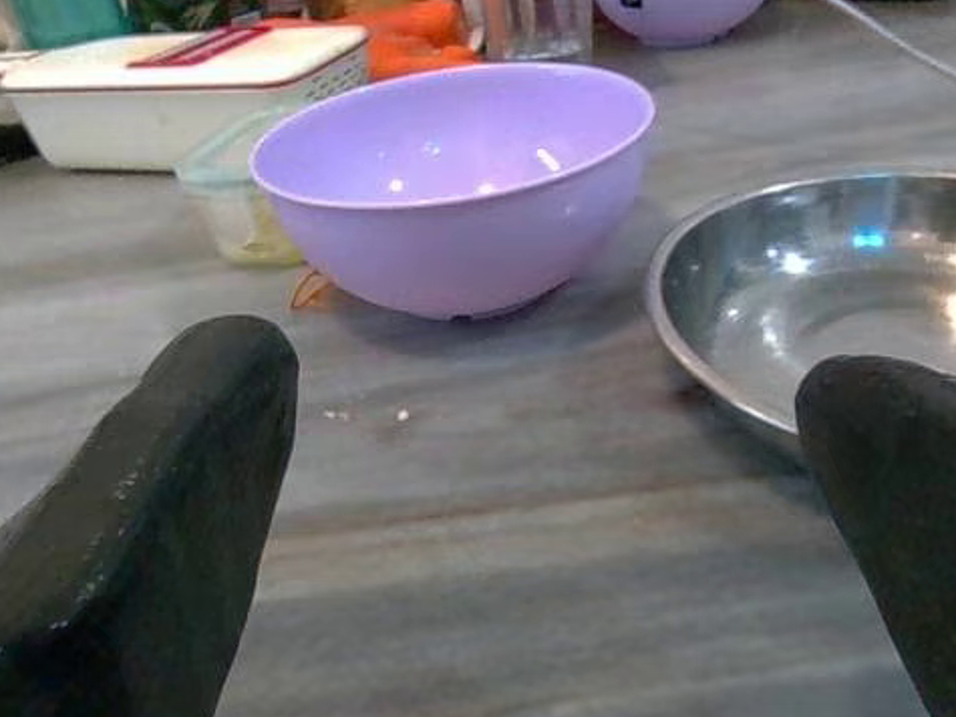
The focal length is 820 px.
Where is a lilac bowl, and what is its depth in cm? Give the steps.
Position in the image: (498, 216)
Edges: (274, 202), (638, 181)
Size in pixels = √((638 - 274)² + (202 - 181)²) = 365 px
Actual size ≈ 11.5 cm
Distance = focal length · actual size / size in pixels = 820 · 11.5 / 365 = 25.8 cm
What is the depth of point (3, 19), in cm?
72.5
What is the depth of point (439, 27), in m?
0.587
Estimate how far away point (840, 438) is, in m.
0.095
